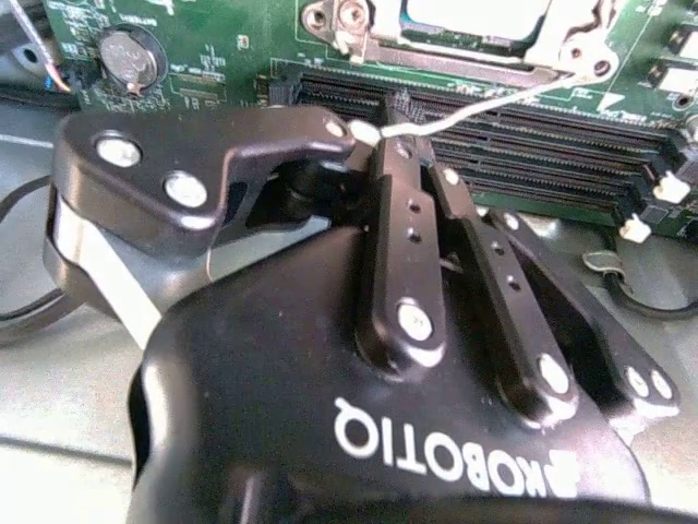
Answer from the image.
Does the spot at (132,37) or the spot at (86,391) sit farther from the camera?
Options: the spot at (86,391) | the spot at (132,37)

the spot at (132,37)

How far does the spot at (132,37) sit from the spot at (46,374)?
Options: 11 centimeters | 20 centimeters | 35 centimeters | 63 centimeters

11 centimeters

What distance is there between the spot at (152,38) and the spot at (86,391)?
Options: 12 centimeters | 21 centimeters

12 centimeters

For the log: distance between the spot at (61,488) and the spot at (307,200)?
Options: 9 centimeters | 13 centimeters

9 centimeters

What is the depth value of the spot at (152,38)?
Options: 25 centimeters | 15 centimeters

15 centimeters

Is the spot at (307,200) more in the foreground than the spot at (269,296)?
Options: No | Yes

No

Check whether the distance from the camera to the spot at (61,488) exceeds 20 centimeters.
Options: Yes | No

No

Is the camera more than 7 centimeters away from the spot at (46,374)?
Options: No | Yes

Yes

